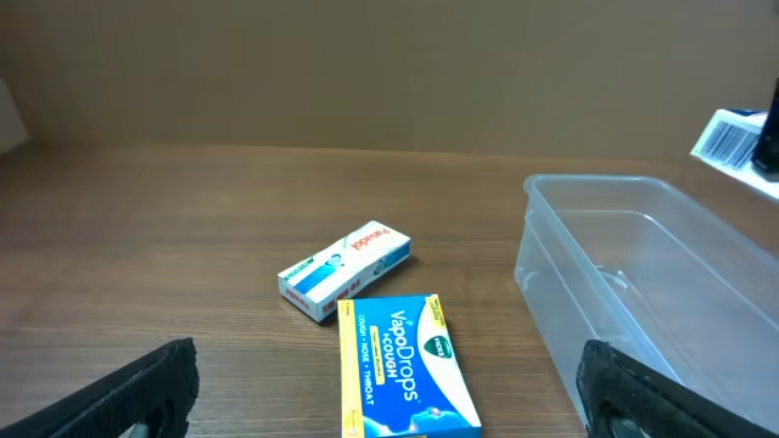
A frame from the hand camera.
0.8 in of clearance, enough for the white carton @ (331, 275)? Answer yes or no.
No
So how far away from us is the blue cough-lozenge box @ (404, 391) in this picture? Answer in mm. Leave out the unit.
241
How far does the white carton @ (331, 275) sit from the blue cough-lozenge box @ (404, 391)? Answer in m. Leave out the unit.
0.120
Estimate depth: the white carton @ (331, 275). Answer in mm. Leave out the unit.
328
